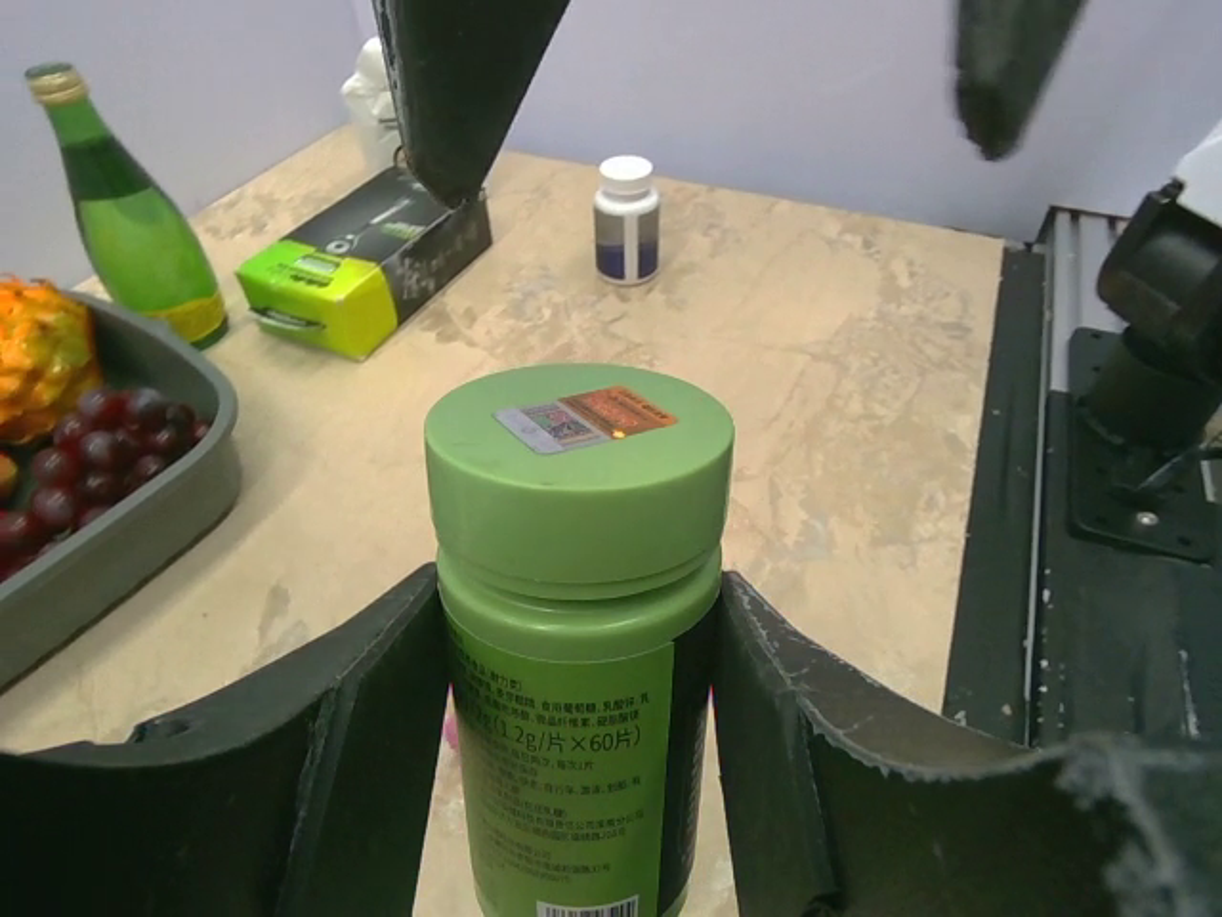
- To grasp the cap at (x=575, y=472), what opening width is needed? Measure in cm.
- roughly 4.5 centimeters
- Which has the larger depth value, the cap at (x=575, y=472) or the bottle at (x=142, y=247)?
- the bottle
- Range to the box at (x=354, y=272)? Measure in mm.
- roughly 518 millimeters
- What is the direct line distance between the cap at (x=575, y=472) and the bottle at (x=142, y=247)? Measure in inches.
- roughly 20.2 inches
